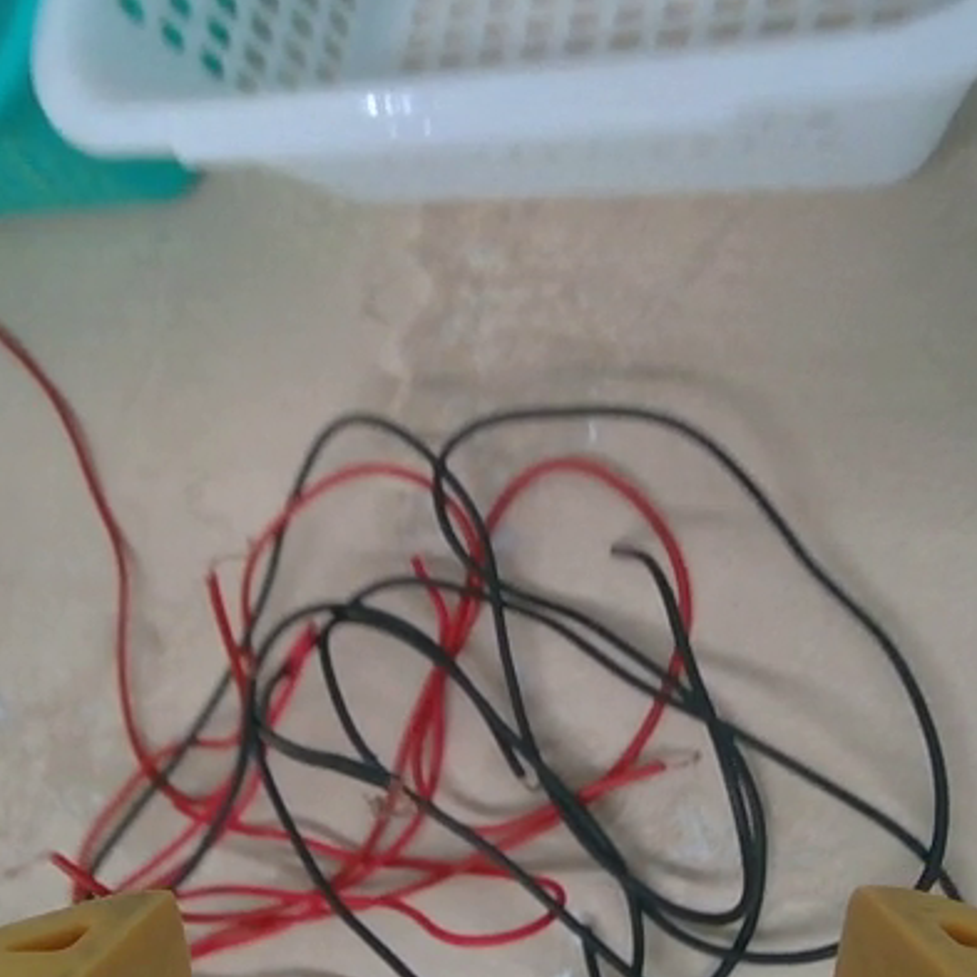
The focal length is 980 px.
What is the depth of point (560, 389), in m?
0.30
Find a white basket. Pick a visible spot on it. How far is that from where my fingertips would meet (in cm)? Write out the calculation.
Where the fingertips would meet: pixel (510, 933), depth ≈ 9.4 cm
White basket: pixel (406, 95), depth ≈ 21.3 cm
Ahead = object depth - fingertip depth = 21.3 - 9.4 = 11.9 cm
Right of the fingertips ≈ -2.2 cm
Down from the fingertips ≈ -14.0 cm
Distance = √(ahead² + right² + down²) = √(11.9² + (-2.2)² + (-14.0)²) = 18.5 cm
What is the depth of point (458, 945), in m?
0.29
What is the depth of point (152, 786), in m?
0.34
